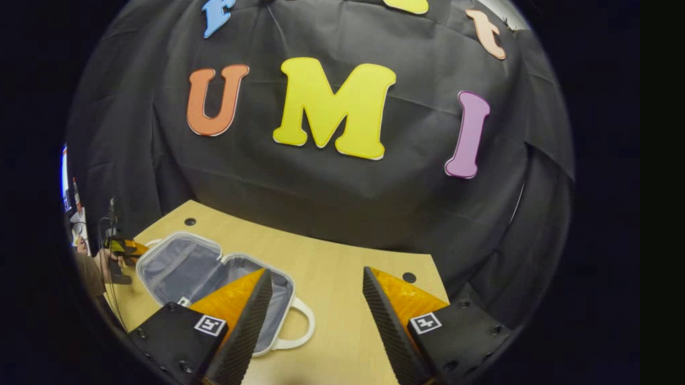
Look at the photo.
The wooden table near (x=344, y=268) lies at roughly 0.666 meters from the camera.
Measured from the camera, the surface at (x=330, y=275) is 0.626 meters away.
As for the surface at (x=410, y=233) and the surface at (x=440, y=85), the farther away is the surface at (x=410, y=233).
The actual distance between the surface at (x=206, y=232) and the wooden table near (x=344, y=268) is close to 0.507 meters.
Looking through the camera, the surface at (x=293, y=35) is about 0.549 meters away.
